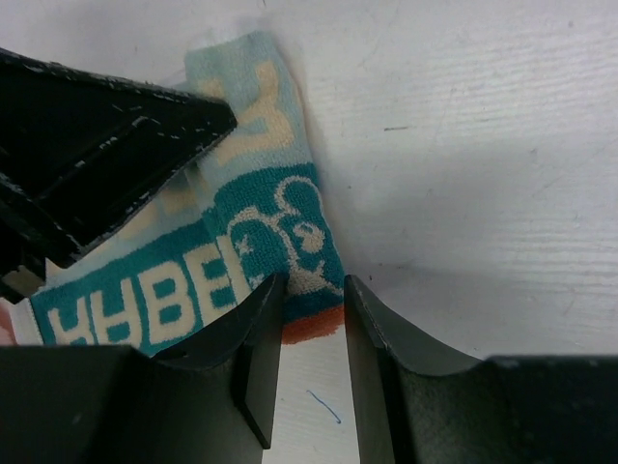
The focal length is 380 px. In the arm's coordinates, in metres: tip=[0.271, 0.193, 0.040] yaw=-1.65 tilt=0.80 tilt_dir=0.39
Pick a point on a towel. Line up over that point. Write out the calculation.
Towel: at (238, 219)
Spot straight below the gripper: (323, 277)
Error right in the picture ≈ -0.035 m
Error up in the picture ≈ 0.023 m
Picture right, in the arm's axes = (cos(yaw), sin(yaw)) = (cos(-1.65), sin(-1.65)) = (-0.079, -0.997)
Picture up, in the arm's axes = (-sin(yaw), cos(yaw)) = (0.997, -0.079)
Move = error right × picture right + error up × picture up = -0.035 × (-0.079, -0.997) + 0.023 × (0.997, -0.079) = (0.026, 0.033) m
Target = tip + move = (0.271, 0.193) + (0.026, 0.033) = (0.297, 0.226) m
Length of the move = √(0.026² + 0.033²) = 0.042 m
Lined up before the move (within 0.02 m)? 0.042 ≥ 0.02, so no
